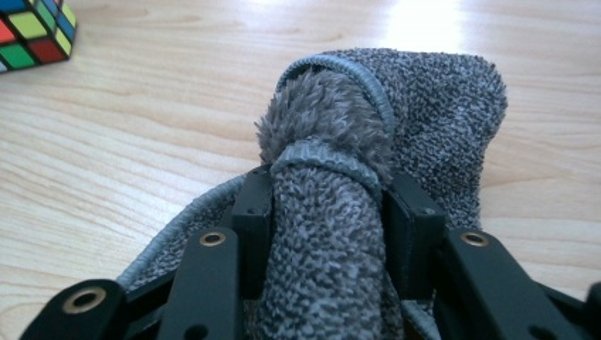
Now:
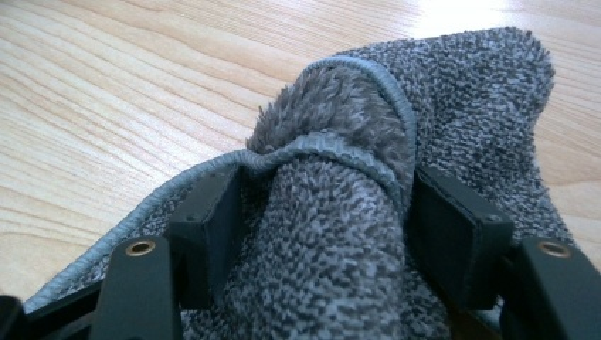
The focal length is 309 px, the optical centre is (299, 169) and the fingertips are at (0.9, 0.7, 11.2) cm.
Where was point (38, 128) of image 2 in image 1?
[36, 211]
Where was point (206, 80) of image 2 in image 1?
[172, 149]
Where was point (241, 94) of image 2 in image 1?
[203, 156]
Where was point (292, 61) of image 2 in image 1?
[244, 122]
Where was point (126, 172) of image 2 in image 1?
[113, 237]
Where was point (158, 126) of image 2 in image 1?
[136, 195]
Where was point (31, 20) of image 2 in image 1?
[22, 119]
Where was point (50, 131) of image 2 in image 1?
[46, 212]
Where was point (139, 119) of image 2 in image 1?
[120, 191]
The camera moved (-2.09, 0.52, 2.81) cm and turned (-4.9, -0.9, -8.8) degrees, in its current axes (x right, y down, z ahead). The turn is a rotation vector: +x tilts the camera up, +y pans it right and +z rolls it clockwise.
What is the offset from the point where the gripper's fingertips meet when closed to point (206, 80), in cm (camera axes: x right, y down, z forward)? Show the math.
Same point in image 1: (172, 149)
Lens distortion: small
Corrected for the turn = (172, 149) rotated by (4.9, 0.9, 8.8) degrees = (183, 104)
Disparity in y = 104 − 80 = 24 px
Pixels from centre = 104 − 169 = -65 px
Depth = (focal length × move down − pixels from centre × move ahead) / disparity = (309 × 0.52 − (-65) × 2.81) / 24 = (160.68 − (-182.65)) / 24 = 343.33 / 24 = 14.3 cm
Right of the camera = (x − centre x) × depth / focal length = (206 − 299) × 14.3 / 309 = -4.3 cm
Down from the camera = (y − centre y) × depth / focal length = (80 − 169) × 14.3 / 309 = -4.1 cm
From the fingertips = (right, down, depth) − fingertips = (-4.3, -4.1, 14.3) − (0.9, 0.7, 11.2) = (-5.2, -4.8, 3.1) cm
Would closing now pinch that exact spot? no
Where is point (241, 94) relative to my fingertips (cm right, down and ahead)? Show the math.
Same point in image 1: (203, 156)
Lens distortion: small
Corrected for the turn = (203, 156) rotated by (4.9, 0.9, 8.8) degrees = (213, 115)
Disparity in x = 213 − 241 = -28 px
Pixels from centre = 213 − 299 = -86 px
Depth = (focal length × move right − pixels from centre × move ahead) / disparity = (309 × (-2.09) − (-86) × 2.81) / (-28) = (-645.81 − (-241.66)) / (-28) = -404.15 / (-28) = 14.4 cm
Right of the camera = (x − centre x) × depth / focal length = (241 − 299) × 14.4 / 309 = -2.7 cm
Down from the camera = (y − centre y) × depth / focal length = (94 − 169) × 14.4 / 309 = -3.5 cm
From the fingertips = (right, down, depth) − fingertips = (-2.7, -3.5, 14.4) − (0.9, 0.7, 11.2) = (-3.6, -4.2, 3.2) cm
Would closing now pinch that exact spot? no
